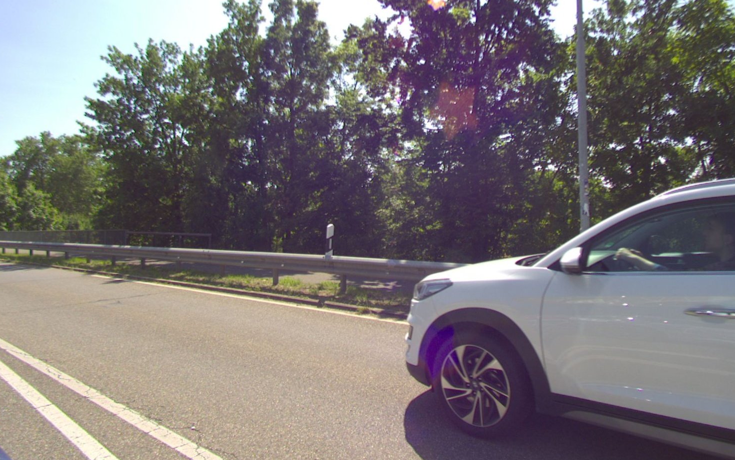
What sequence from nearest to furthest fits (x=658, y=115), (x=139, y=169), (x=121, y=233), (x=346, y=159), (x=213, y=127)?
(x=658, y=115) → (x=346, y=159) → (x=213, y=127) → (x=139, y=169) → (x=121, y=233)

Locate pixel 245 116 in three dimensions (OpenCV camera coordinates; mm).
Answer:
(-4519, -4115, 18585)

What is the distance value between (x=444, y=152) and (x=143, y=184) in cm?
1604

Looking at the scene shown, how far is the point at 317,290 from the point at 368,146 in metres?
7.44

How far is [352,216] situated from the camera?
54.7 feet

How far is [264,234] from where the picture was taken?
61.7 ft

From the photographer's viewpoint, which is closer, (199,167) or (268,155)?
(268,155)

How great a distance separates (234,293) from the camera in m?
10.2

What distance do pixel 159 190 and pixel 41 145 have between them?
244ft

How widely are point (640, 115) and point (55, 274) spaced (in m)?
17.2

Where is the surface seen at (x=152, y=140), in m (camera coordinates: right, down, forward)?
(-11.28, -4.60, 26.63)

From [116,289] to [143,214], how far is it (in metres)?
12.9

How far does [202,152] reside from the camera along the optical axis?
870 inches

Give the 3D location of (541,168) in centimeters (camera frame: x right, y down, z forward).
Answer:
(494, -171, 1392)

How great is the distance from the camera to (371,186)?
18.7m

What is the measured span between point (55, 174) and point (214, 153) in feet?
242

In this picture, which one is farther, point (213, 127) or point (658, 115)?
point (213, 127)

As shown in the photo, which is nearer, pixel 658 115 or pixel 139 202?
pixel 658 115

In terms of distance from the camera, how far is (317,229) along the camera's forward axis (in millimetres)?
17032

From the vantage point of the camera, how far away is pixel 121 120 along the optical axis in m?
25.2

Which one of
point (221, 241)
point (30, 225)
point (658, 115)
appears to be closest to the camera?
point (658, 115)

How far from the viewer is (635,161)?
11990mm

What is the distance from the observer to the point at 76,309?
9.23 metres
